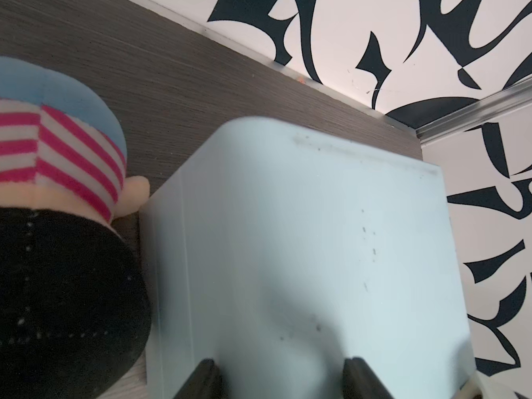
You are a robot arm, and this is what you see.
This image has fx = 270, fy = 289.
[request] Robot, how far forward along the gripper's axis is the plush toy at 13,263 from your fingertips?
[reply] 1.9 centimeters
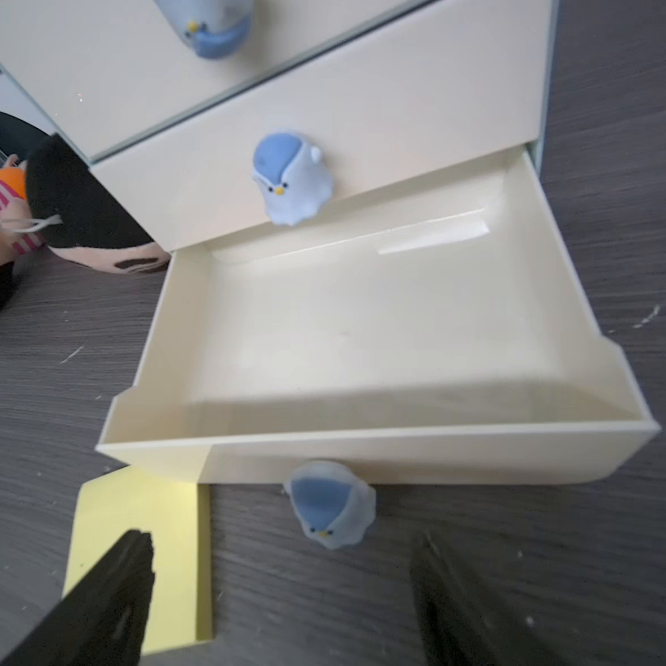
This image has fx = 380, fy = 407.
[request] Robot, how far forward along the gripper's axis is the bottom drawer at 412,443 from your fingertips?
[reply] 2.1 centimeters
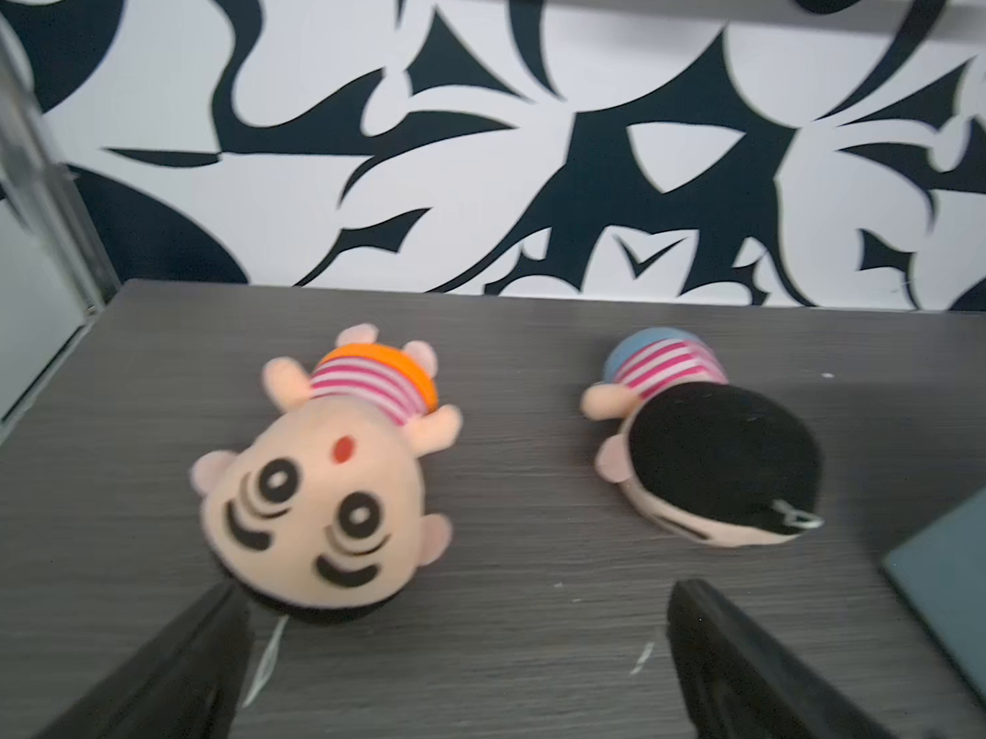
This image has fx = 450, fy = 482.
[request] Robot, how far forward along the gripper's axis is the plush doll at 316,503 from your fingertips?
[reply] 10.2 centimeters
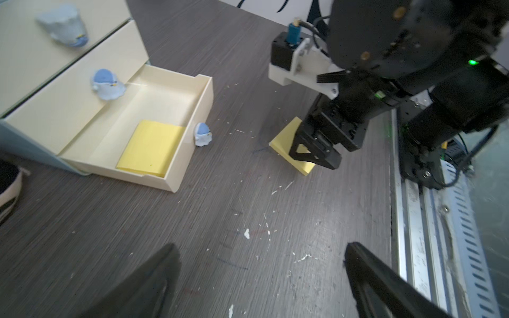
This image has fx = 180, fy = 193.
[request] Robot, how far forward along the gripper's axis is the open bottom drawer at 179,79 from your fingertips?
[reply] 25.8 centimeters
